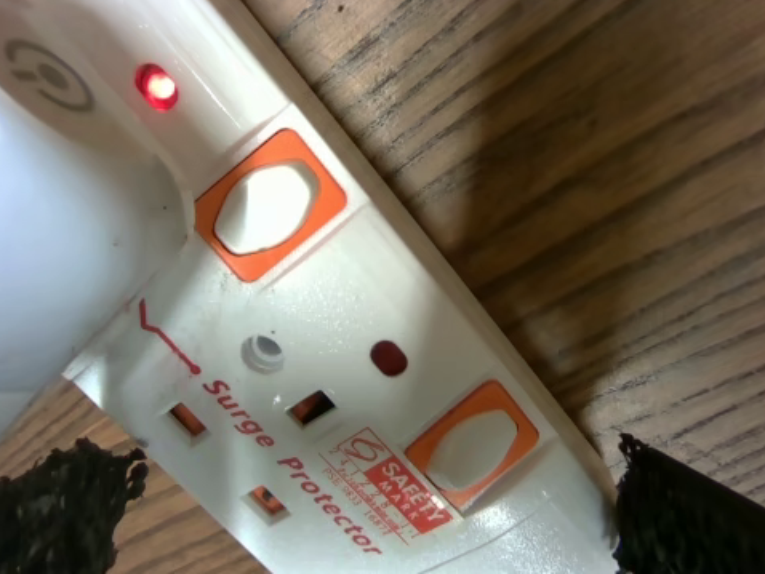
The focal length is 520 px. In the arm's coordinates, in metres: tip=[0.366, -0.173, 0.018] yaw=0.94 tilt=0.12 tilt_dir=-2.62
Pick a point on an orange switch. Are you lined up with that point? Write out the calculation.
Orange switch: pixel (484, 435)
Where the gripper would land: (373, 474)
Gap right in the image ≈ 0.019 m
Gap up in the image ≈ 0.009 m
Image right, in the arm's axes = (cos(yaw), sin(yaw)) = (cos(0.94), sin(0.94)) = (0.590, 0.808)
Image up, in the arm's axes = (-sin(yaw), cos(yaw)) = (-0.808, 0.590)
Move = gap right × image right + gap up × image up = 0.019 × (0.590, 0.808) + 0.009 × (-0.808, 0.590) = (0.004, 0.021) m
Goal = tip + move = (0.366, -0.173) + (0.004, 0.021) = (0.370, -0.152) m
Distance to move = √(0.004² + 0.021²) = 0.021 m
Lined up (within 0.02 m)? 0.021 ≥ 0.02, so no
